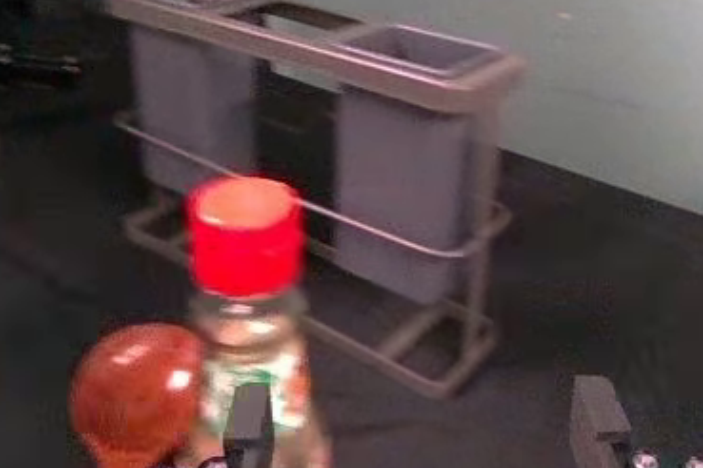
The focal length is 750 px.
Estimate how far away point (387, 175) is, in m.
0.349
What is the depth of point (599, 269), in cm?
48.3
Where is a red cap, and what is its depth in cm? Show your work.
Position in the image: (246, 223)
Endpoints: (246, 177), (246, 295)
Size in the image = 295 - 177 = 118 px
Physical size ≈ 3.5 cm
Distance = focal length · physical size / size in the image = 750 · 3.5 / 118 = 22.2 cm
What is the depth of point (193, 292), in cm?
44.0
